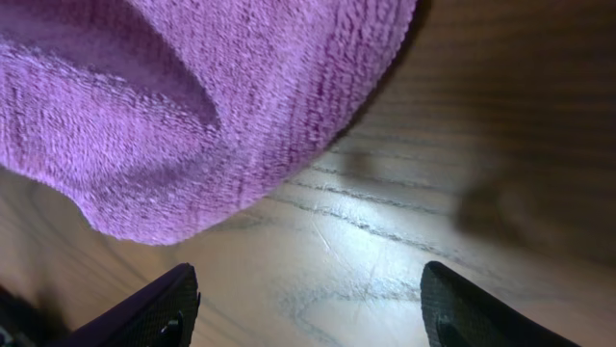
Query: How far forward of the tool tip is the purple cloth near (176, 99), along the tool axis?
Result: About 7.0 centimeters
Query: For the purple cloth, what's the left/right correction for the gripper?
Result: Left by 5.9 centimeters
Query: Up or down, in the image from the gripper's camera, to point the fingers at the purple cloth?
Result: Up
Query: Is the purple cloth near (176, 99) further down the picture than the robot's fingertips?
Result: No
